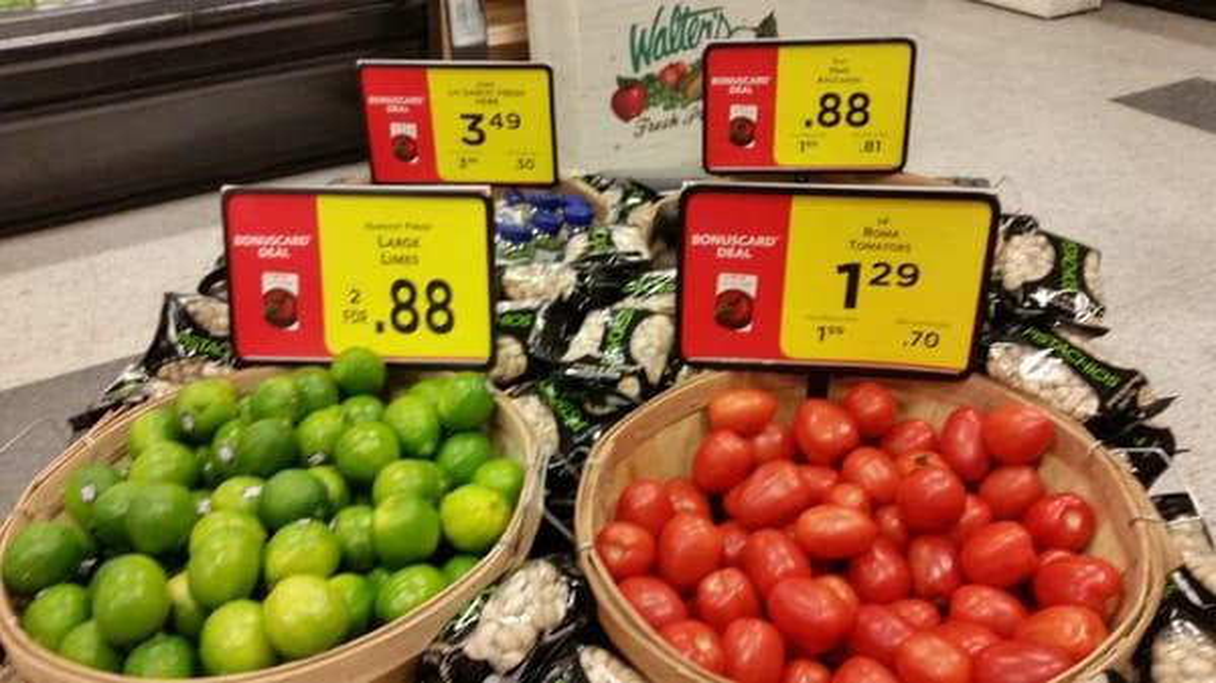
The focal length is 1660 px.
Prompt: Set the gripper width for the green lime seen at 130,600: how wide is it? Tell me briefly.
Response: Maybe 5 cm.

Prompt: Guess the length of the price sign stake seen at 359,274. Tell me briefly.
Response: It comes to about 18 cm.

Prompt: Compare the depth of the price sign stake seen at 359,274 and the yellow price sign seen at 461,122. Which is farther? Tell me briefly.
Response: Looks like the yellow price sign.

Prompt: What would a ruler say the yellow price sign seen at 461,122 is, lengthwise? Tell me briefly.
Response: Approximately 16 cm.

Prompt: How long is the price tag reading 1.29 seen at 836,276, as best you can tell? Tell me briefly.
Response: Looks like 20 cm.

